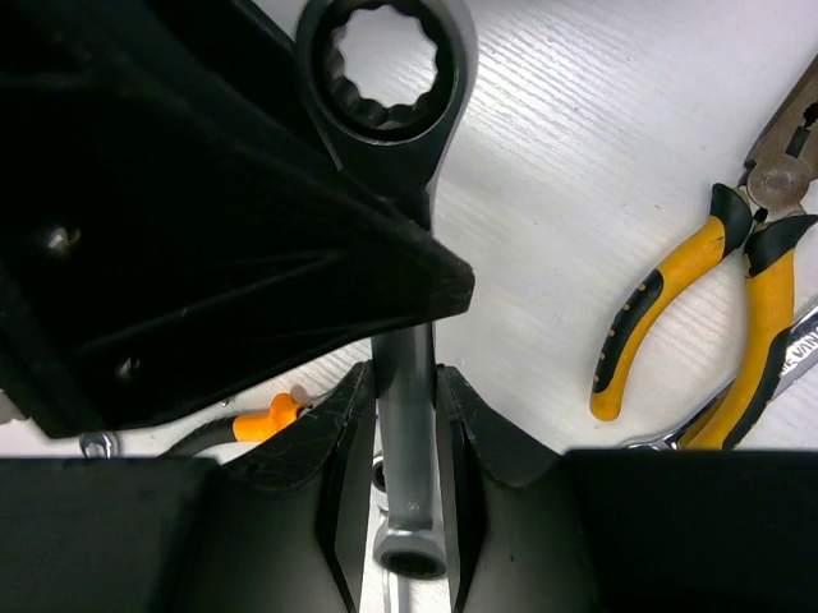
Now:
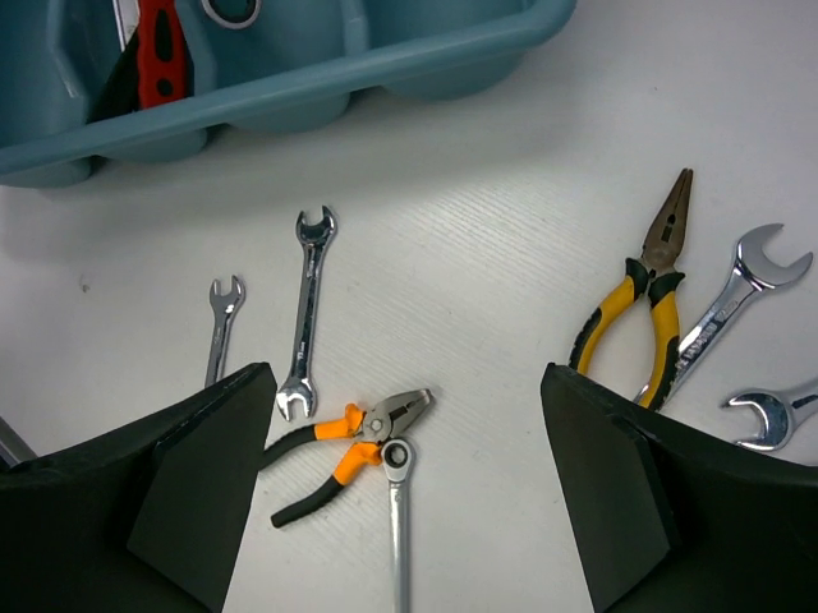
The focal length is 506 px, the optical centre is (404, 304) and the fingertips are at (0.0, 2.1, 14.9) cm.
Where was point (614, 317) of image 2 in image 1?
[684, 287]
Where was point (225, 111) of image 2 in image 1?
out of view
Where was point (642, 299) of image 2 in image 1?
[735, 259]
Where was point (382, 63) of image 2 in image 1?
out of view
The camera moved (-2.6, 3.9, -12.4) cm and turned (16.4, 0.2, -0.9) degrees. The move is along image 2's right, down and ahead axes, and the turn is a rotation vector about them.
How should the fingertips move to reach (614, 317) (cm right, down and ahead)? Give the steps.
In image 1: (684, 287)
Lens distortion: small
Corrected for the turn = (684, 287) rotated by (-16.4, -0.2, 0.9) degrees = (690, 439)
Parallax in y = 439 - 317 = 122 px
Pixels from centre = 439 - 304 = 135 px
Depth = (focal length × move down - pixels from centre × move ahead) / parallax = (506 × 3.9 - 135 × (-12.4)) / 122 = (1973.4 - (-1674)) / 122 = 3647.4 / 122 = 29.9 cm
Right of the camera = (x - centre x) × depth / focal length = (614 - 404) × 29.9 / 506 = 12.4 cm
Down from the camera = (y - centre y) × depth / focal length = (317 - 304) × 29.9 / 506 = 0.8 cm
Offset = (right, down, depth) - fingertips = (12.4, 0.8, 29.9) - (0.0, 2.1, 14.9) = (12.4, -1.3, 15.0) cm
Between the fingers? no
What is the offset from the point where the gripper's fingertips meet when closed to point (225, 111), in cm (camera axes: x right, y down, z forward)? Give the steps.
In image 1: out of view, so can't triangulate
Estimated depth ≈ 30.6 cm
Right of the camera = (x - centre x) × depth / focal length = (225 - 404) × 30.6 / 506 = -10.8 cm
Down from the camera = (y - centre y) × depth / focal length = (111 - 304) × 30.6 / 506 = -11.7 cm
Offset = (right, down, depth) - fingertips = (-10.8, -11.7, 30.6) - (0.0, 2.1, 14.9) = (-10.8, -13.8, 15.7) cm
Between the fingers? no
